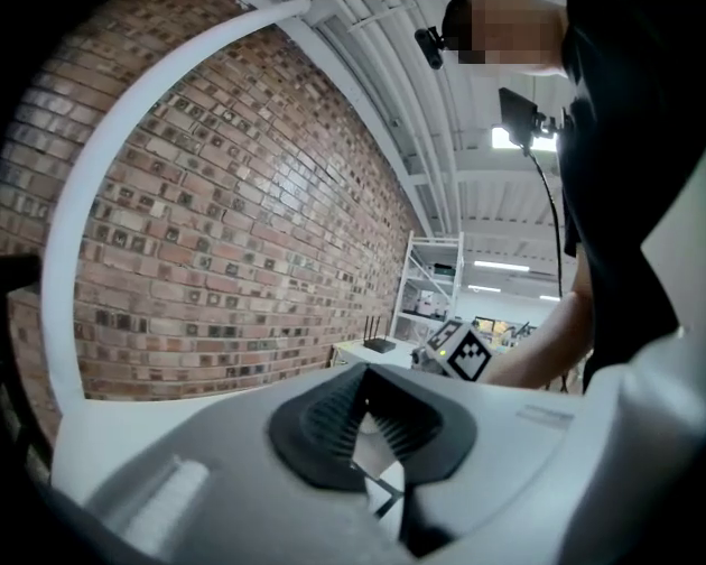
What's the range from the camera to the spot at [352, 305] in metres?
1.24
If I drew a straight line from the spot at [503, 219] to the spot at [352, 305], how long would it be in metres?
3.24
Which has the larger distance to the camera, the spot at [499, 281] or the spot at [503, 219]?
spot at [499, 281]
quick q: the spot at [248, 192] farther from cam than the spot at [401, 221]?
no
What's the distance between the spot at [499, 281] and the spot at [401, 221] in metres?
3.74
